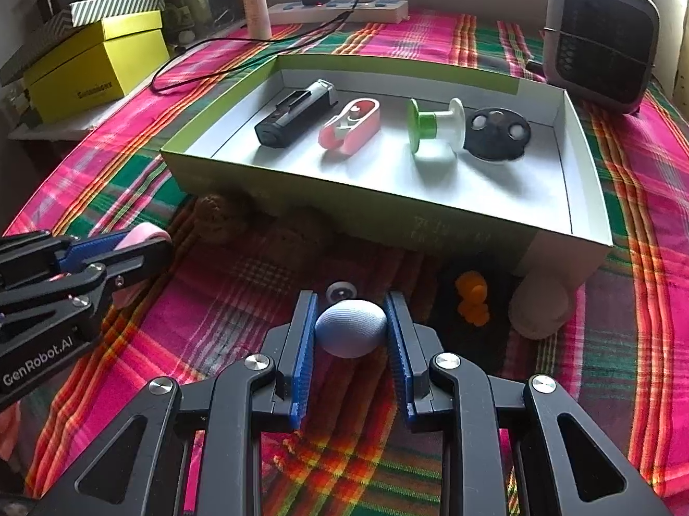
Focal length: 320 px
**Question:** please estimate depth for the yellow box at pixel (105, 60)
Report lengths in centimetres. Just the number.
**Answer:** 31.2

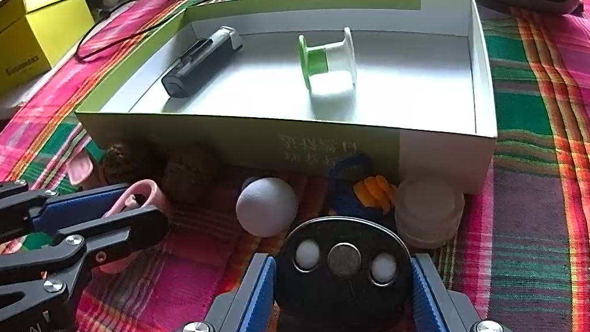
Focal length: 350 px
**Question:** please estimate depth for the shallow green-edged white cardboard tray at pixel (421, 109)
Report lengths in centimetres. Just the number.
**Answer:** 18.6

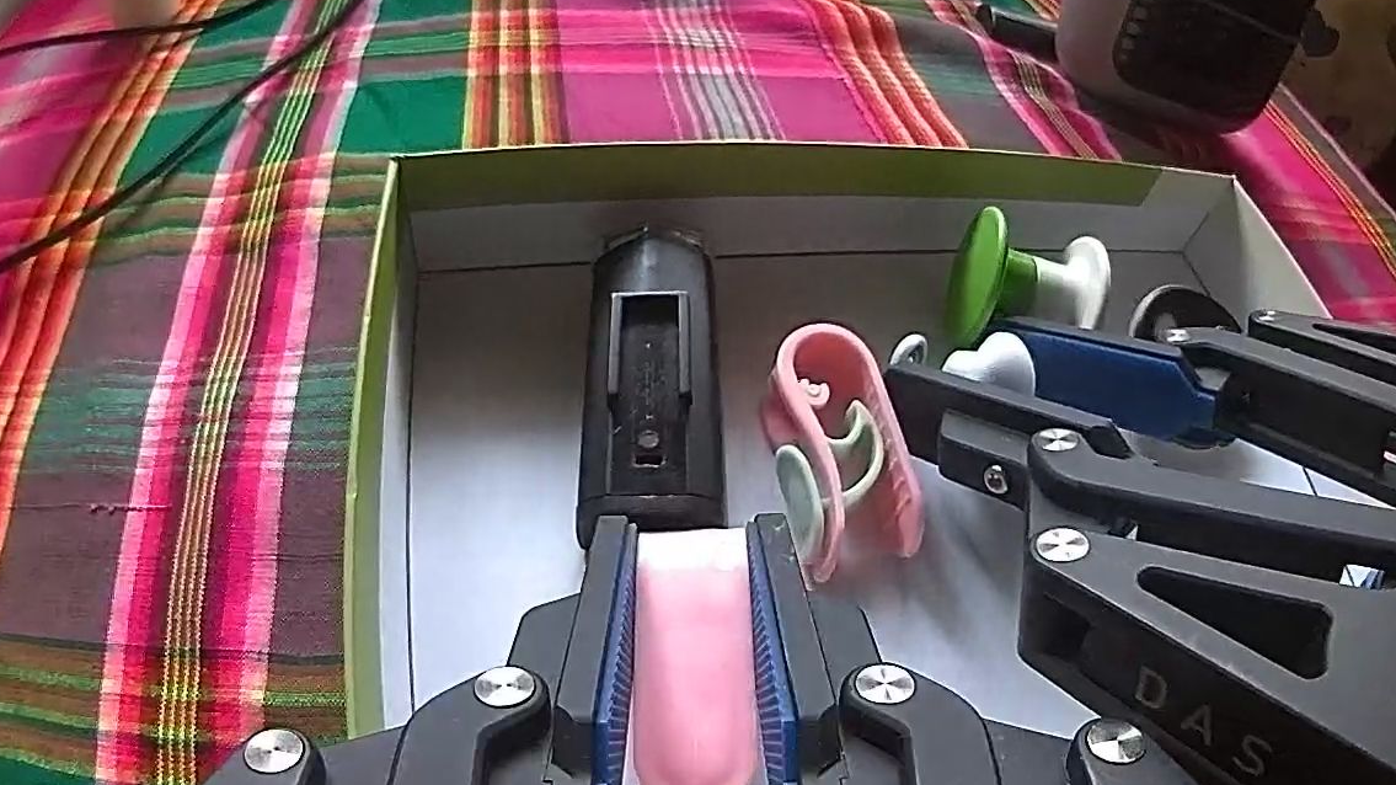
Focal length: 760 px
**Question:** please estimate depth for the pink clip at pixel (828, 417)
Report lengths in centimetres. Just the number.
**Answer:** 14.6

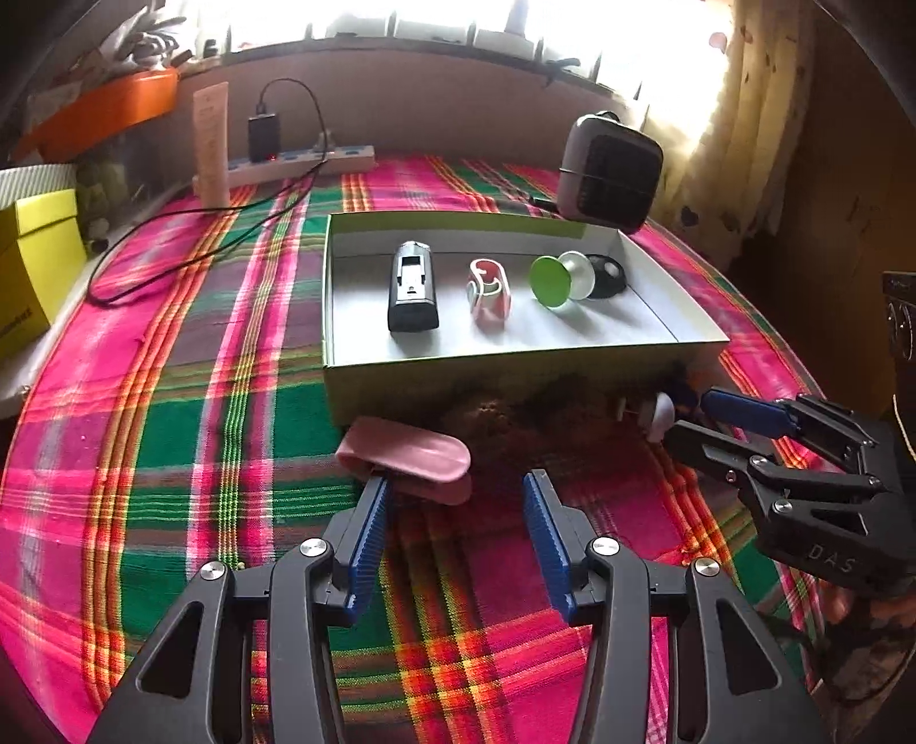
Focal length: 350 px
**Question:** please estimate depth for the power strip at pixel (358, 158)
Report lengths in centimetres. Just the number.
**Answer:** 36.4

